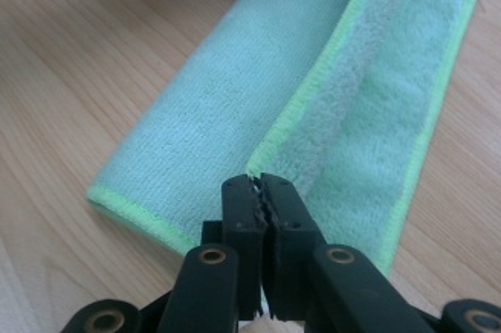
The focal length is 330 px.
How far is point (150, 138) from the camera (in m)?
0.166
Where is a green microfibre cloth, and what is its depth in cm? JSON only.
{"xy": [301, 98], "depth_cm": 15.4}
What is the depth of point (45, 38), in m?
0.205
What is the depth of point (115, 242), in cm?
14.8
